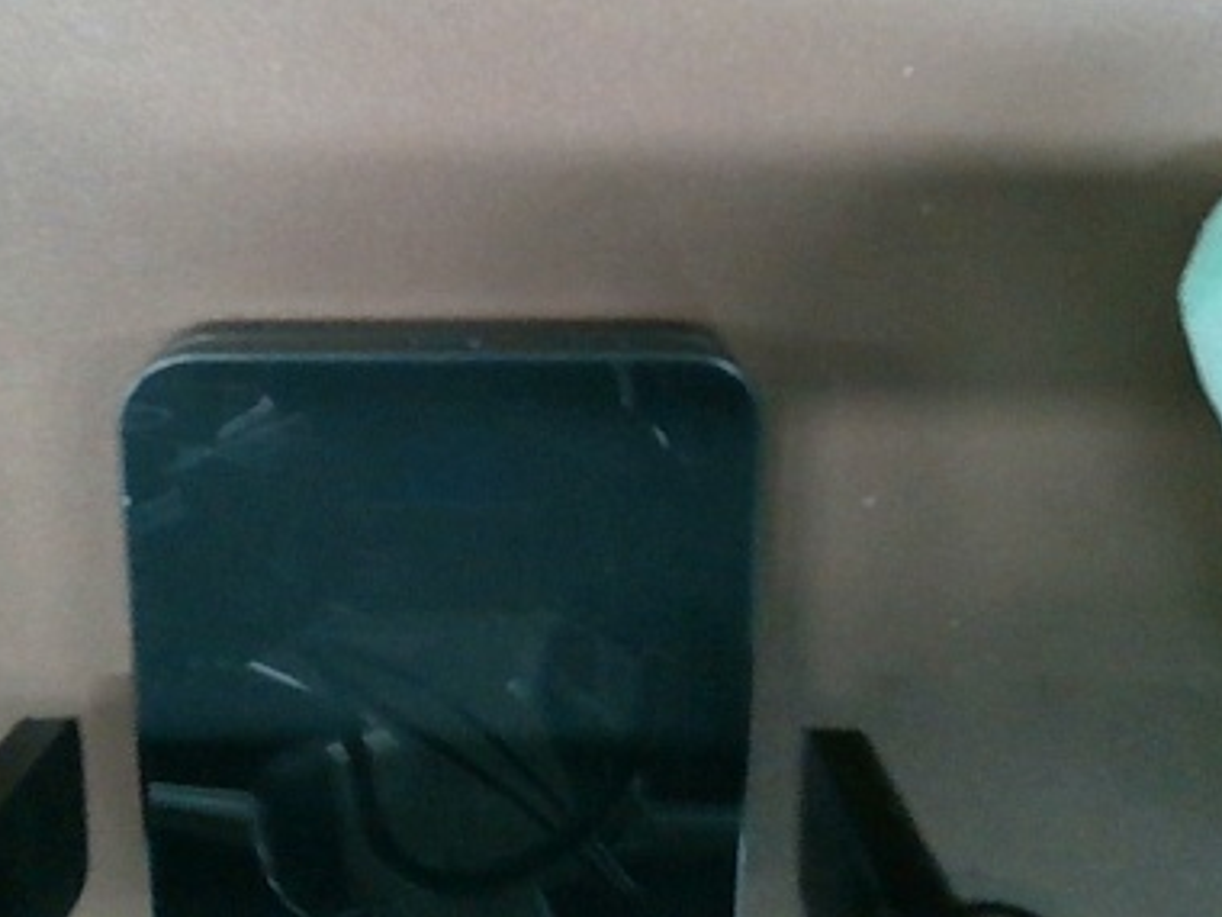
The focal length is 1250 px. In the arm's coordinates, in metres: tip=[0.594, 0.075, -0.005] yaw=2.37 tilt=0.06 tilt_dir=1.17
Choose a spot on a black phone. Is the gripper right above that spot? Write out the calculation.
Black phone: pixel (435, 657)
Going straight down, the gripper lands at: (453, 760)
Gap right in the image ~ 0.000 m
Gap up in the image ~ 0.025 m
Image right, in the arm's axes = (cos(yaw), sin(yaw)) = (cos(2.37), sin(2.37)) = (-0.717, 0.697)
Image up, in the arm's axes = (-sin(yaw), cos(yaw)) = (-0.697, -0.717)
Move = gap right * image right + gap up * image up = 0.000 * (-0.717, 0.697) + 0.025 * (-0.697, -0.717) = (-0.017, -0.018) m
Goal = tip + move = (0.594, 0.075) + (-0.017, -0.018) = (0.577, 0.057) m
Distance to move = sqrt((-0.017)**2 + (-0.018)**2) = 0.025 m
Lined up (within 0.02 m)? 0.025 >= 0.02, so no
